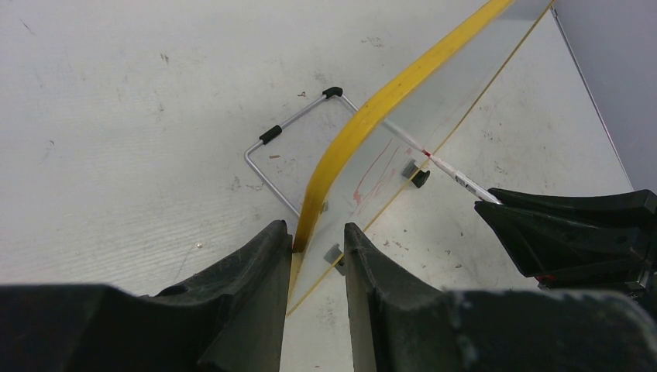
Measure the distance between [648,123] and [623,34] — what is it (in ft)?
0.632

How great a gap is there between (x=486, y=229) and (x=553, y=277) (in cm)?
19.4

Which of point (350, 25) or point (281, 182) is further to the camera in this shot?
point (350, 25)

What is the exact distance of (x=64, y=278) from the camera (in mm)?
273

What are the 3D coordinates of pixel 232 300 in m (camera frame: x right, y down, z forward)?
(-0.018, 0.022, 0.065)

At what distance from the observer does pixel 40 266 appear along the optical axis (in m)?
0.268

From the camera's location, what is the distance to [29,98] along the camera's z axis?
0.296 m

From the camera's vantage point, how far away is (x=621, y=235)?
0.241m

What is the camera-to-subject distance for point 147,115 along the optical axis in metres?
0.332

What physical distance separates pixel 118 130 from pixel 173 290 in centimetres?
30.6

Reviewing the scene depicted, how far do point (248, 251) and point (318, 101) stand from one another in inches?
13.27

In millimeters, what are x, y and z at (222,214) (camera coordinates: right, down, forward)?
(-104, 24, 336)

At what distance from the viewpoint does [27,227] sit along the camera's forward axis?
0.891 feet

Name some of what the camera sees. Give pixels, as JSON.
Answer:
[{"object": "wire stand", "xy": [270, 136]}]

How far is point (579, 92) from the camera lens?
68.6 centimetres

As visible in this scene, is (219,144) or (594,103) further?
(594,103)

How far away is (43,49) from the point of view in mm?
311

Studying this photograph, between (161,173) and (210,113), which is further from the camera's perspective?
(210,113)
